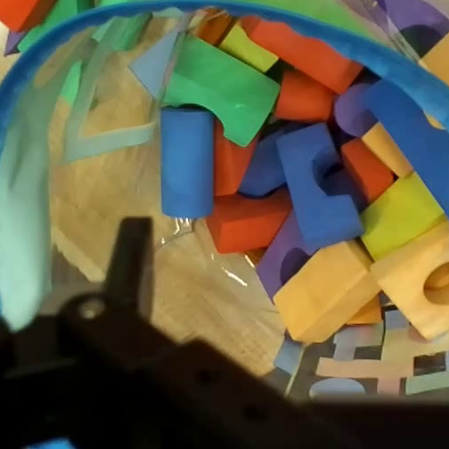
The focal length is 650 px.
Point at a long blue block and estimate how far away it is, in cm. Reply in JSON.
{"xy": [325, 211], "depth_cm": 42.8}
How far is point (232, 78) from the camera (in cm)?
44.5
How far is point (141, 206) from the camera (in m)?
0.582
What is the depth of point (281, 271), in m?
0.499
